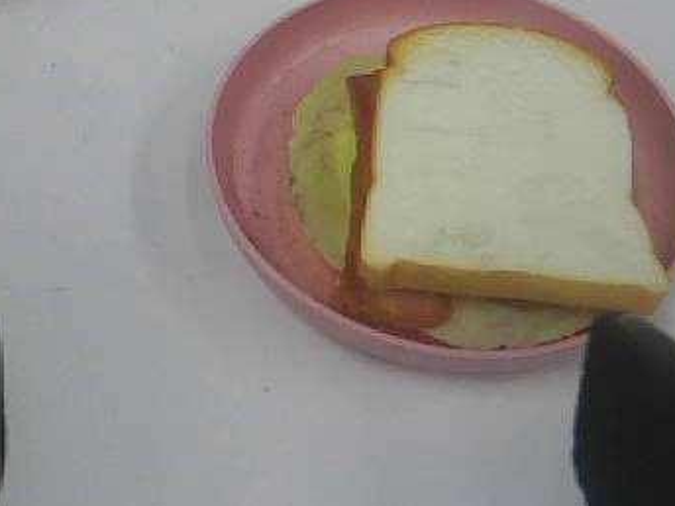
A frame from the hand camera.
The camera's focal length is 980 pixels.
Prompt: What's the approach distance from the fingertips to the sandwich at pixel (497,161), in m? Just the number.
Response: 0.252

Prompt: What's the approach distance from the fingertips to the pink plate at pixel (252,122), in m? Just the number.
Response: 0.324

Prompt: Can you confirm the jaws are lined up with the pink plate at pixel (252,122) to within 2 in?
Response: no

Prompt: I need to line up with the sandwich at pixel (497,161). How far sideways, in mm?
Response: 86 to the right

